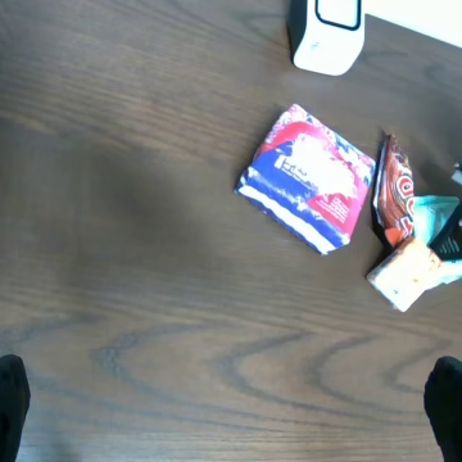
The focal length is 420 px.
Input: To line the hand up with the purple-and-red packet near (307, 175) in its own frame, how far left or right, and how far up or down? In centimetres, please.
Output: 8.8 centimetres to the right / 7.1 centimetres down
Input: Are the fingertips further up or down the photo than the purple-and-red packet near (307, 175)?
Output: down
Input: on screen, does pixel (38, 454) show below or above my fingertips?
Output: below
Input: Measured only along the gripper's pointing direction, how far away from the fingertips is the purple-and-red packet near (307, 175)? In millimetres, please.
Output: 360 millimetres
